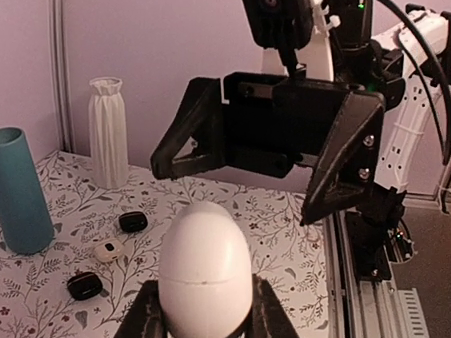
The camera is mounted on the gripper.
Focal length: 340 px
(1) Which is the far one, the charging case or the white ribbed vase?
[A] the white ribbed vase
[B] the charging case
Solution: [A]
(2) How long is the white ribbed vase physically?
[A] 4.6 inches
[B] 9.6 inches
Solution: [B]
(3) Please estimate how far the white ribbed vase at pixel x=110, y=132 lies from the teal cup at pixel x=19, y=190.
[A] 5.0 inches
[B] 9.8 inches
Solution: [B]
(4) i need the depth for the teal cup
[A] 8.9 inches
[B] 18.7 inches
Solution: [B]
